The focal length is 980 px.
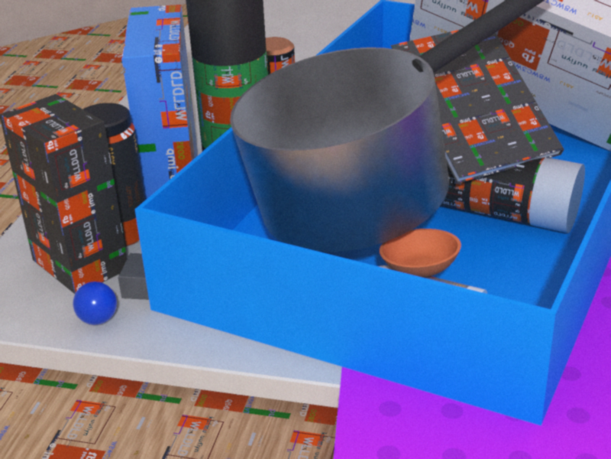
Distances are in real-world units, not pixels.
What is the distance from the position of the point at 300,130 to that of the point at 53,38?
2.43m

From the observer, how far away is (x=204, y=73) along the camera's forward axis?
1.13 meters

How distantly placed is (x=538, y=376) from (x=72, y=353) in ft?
1.44

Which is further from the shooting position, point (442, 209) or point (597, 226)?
point (442, 209)

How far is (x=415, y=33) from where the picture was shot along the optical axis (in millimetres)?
1235

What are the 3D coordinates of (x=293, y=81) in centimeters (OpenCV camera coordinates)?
(-1.2, -15.5, 103.0)

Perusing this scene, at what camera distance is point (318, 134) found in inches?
42.06

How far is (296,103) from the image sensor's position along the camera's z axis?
3.420 ft

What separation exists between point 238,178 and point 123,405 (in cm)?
82.0

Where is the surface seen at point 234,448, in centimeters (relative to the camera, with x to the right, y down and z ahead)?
(-12.1, 37.4, 167.7)

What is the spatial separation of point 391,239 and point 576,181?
0.736 feet

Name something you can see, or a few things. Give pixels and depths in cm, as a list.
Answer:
- box (159, 92): 106.4 cm
- book (486, 111): 107.9 cm

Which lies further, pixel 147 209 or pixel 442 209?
pixel 442 209

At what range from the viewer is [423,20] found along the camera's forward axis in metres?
1.21

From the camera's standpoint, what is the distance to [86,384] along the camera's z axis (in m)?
1.83

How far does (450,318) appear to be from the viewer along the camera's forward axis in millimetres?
823

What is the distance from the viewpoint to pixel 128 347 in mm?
948

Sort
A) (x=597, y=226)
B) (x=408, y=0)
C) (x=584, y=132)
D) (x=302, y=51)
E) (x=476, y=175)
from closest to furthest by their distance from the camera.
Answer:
(x=597, y=226)
(x=476, y=175)
(x=584, y=132)
(x=302, y=51)
(x=408, y=0)
